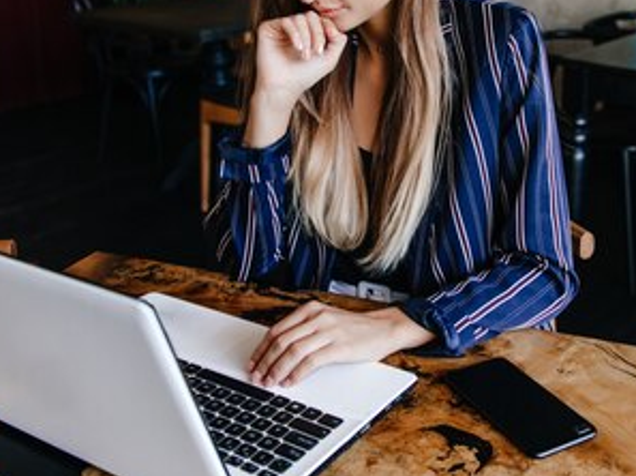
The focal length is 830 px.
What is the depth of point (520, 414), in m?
0.83
